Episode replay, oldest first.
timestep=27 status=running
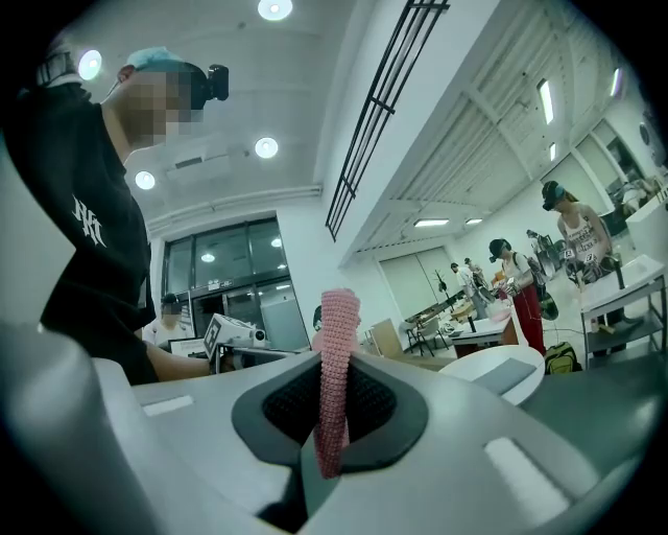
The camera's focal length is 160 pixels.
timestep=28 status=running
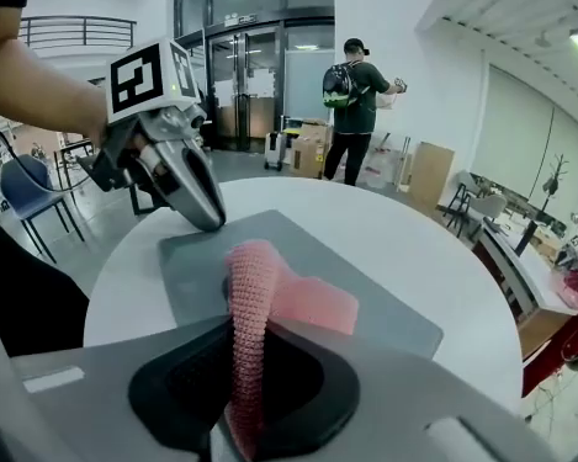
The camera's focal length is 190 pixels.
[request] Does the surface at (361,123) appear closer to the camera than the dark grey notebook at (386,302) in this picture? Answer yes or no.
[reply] no
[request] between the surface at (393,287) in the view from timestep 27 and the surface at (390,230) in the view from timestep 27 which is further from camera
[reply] The surface at (393,287) in the view from timestep 27.
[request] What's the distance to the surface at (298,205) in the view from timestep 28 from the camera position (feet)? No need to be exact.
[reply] The depth is 1 foot.
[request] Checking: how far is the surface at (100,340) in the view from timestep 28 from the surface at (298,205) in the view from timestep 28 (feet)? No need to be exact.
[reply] Looks like 1 foot.
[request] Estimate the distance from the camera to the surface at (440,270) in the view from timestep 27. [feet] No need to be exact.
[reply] 17 feet or so.
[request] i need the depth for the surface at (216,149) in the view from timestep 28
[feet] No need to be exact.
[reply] Around 13 feet.
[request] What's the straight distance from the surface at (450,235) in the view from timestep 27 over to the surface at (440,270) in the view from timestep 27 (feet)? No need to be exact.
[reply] It's about 6 feet.
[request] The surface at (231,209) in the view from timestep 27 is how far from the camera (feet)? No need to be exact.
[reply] The camera is 13 feet from the surface at (231,209) in the view from timestep 27.
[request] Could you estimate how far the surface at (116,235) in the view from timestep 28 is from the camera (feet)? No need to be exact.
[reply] Somewhere near 4 feet.
